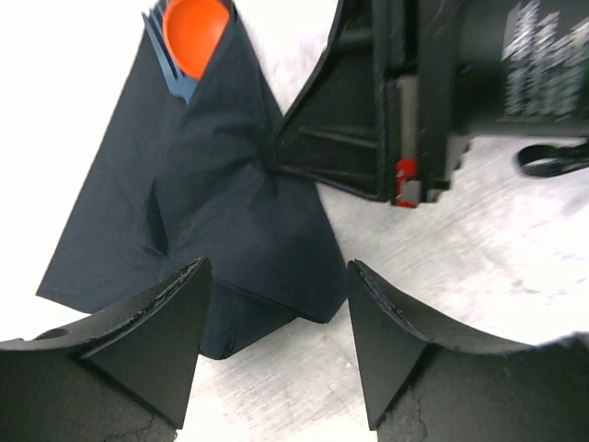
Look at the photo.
Operator: What distance along the pointing axis separates the jaws from the blue fork?
Robot: 11.2 centimetres
Operator: Measure how far the orange spoon is from the gripper's fingertips.
Robot: 14.6 centimetres
Operator: Would you say the blue fork is left or right of the gripper?
Robot: left
